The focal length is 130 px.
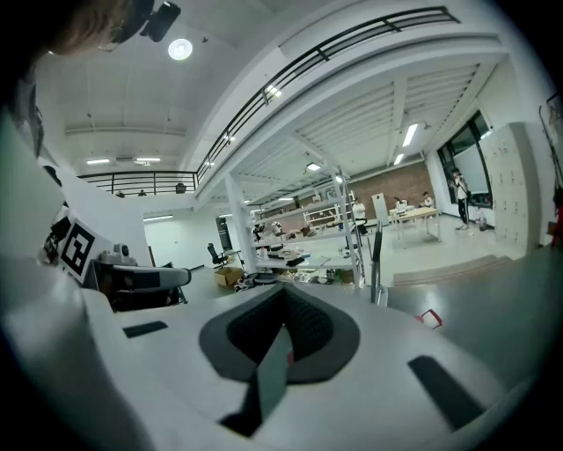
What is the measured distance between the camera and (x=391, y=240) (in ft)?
11.039

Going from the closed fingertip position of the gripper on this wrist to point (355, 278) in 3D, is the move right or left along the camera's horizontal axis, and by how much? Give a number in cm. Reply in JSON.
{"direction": "right", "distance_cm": 91.3}

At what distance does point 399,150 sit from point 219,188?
582.0 centimetres

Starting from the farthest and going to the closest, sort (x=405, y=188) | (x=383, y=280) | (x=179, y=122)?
(x=405, y=188) > (x=179, y=122) > (x=383, y=280)

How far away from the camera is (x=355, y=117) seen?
1.925 meters

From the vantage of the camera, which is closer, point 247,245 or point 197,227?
point 247,245

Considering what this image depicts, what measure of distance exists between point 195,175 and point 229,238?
3278 millimetres

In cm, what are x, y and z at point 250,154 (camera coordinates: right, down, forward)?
(-60.5, -121.0, 221.2)

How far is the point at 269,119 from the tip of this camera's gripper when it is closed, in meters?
2.343

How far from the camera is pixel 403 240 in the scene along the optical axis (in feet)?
9.254

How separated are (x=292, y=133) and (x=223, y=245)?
5.753 m

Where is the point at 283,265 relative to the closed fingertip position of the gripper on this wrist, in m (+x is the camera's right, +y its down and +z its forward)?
(0.005, 0.697, 2.103)

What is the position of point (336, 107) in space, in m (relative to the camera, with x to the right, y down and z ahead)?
(0.846, -1.845, 1.663)

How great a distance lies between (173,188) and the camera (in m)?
4.656

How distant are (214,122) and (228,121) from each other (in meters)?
0.388

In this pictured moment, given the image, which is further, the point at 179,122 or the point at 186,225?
the point at 186,225

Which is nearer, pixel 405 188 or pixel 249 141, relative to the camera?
pixel 249 141

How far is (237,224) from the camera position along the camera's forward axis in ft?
8.918

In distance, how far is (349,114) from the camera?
1836 millimetres

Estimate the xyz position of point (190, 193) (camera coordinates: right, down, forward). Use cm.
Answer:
(-350.7, -106.7, 434.5)

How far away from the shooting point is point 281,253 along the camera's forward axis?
2.712m

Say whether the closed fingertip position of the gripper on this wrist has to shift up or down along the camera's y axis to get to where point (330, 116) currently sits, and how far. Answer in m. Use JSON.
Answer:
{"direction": "up", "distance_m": 1.888}

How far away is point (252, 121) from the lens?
1872 millimetres

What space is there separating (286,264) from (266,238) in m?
0.635

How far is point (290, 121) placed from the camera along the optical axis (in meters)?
1.595

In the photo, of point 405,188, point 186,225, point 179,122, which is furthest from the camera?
point 186,225

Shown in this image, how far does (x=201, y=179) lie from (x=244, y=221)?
3251mm
